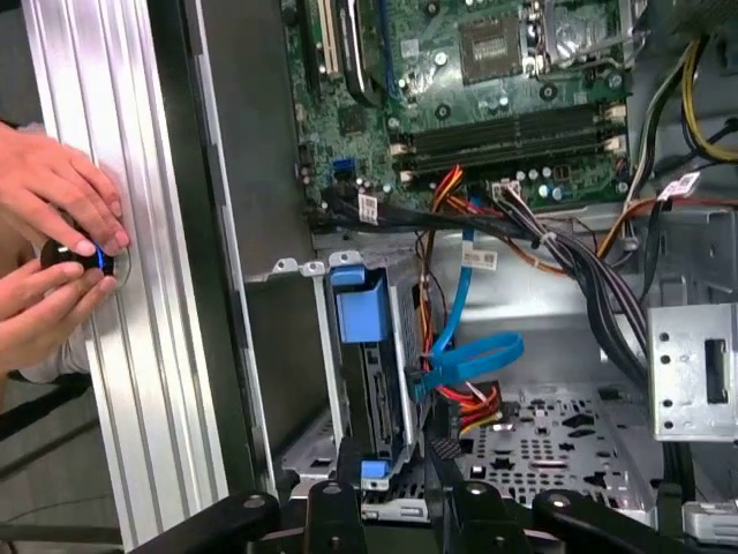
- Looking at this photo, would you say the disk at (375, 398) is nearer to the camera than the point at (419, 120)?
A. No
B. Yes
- B
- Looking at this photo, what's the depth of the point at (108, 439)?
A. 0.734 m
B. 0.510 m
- B
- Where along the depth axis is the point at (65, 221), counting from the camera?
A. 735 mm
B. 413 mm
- B
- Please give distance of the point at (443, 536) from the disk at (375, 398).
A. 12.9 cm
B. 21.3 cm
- A
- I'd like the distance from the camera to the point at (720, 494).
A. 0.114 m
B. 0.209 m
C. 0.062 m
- B
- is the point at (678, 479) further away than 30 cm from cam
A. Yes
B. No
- B
